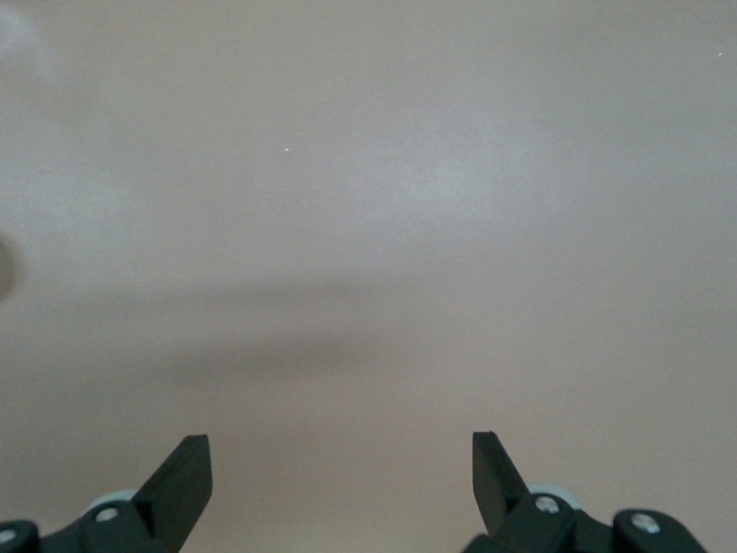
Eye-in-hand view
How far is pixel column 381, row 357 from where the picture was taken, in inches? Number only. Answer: 25.9
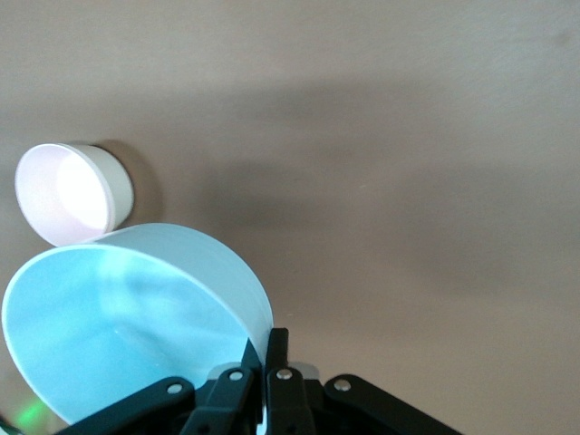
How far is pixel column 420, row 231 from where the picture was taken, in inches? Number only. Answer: 12.6
